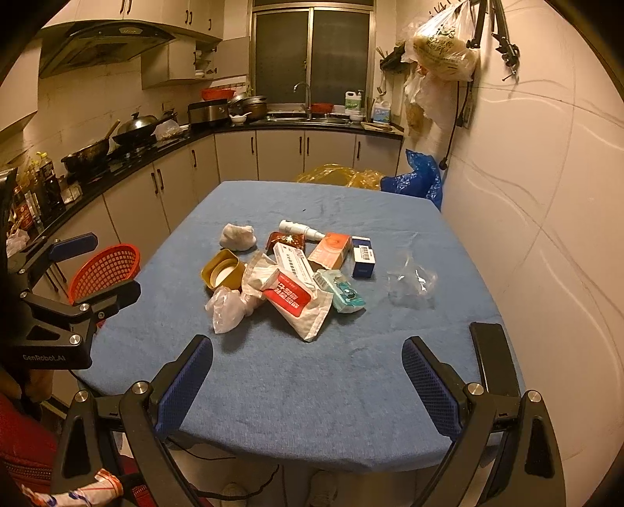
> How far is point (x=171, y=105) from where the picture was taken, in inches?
60.3
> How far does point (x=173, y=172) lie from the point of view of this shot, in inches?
47.8
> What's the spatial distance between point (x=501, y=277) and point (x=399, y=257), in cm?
32.9
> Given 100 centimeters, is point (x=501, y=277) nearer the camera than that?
yes
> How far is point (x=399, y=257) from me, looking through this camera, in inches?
18.2
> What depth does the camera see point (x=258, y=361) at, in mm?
284
